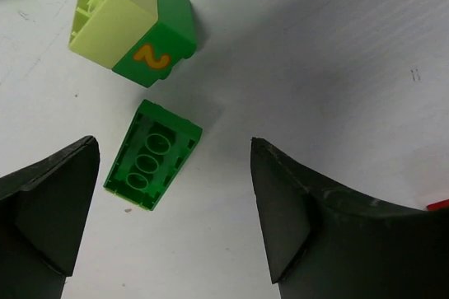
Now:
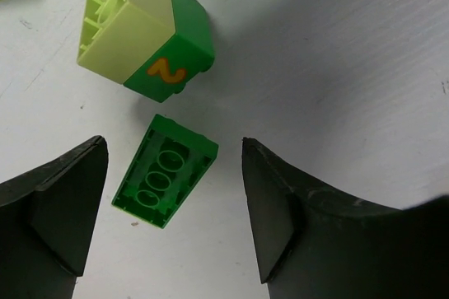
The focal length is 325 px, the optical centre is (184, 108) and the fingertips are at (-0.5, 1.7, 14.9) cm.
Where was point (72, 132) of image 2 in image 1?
[68, 119]
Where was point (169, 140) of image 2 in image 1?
[157, 124]
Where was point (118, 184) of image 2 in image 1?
[109, 166]
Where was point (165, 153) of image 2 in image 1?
[152, 136]
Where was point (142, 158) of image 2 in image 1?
[132, 142]
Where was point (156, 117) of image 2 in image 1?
[144, 102]
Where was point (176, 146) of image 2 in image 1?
[163, 129]
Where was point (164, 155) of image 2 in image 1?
[151, 138]
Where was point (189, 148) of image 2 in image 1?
[175, 132]
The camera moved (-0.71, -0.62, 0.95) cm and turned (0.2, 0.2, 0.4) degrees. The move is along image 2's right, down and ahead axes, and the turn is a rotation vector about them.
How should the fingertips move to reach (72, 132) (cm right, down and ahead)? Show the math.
Same point in image 1: (68, 119)
Lens distortion: small
Corrected for the turn = (68, 119) rotated by (-0.2, -0.2, -0.4) degrees = (67, 121)
Disparity in y = 121 − 132 = -11 px
Pixels from centre = 121 − 108 = 13 px
Depth = (focal length × move down − pixels from centre × move ahead) / disparity = (325 × (-0.62) − 13 × 0.95) / (-11) = (-201.5 − 12.35) / (-11) = -213.85 / (-11) = 19.4 cm
Right of the camera = (x − centre x) × depth / focal length = (72 − 184) × 19.4 / 325 = -6.7 cm
Down from the camera = (y − centre y) × depth / focal length = (132 − 108) × 19.4 / 325 = 1.4 cm
From the fingertips = (right, down, depth) − fingertips = (-6.7, 1.4, 19.4) − (-0.5, 1.7, 14.9) = (-6.2, -0.3, 4.5) cm
Between the fingers? no
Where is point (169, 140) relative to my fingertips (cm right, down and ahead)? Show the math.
Same point in image 1: (157, 124)
Lens distortion: small
Corrected for the turn = (157, 124) rotated by (-0.2, -0.2, -0.4) degrees = (156, 125)
Disparity in y = 125 − 140 = -15 px
Pixels from centre = 125 − 108 = 17 px
Depth = (focal length × move down − pixels from centre × move ahead) / disparity = (325 × (-0.62) − 17 × 0.95) / (-15) = (-201.5 − 16.15) / (-15) = -217.65 / (-15) = 14.5 cm
Right of the camera = (x − centre x) × depth / focal length = (169 − 184) × 14.5 / 325 = -0.7 cm
Down from the camera = (y − centre y) × depth / focal length = (140 − 108) × 14.5 / 325 = 1.4 cm
From the fingertips = (right, down, depth) − fingertips = (-0.7, 1.4, 14.5) − (-0.5, 1.7, 14.9) = (-0.2, -0.3, -0.4) cm
Between the fingers? yes
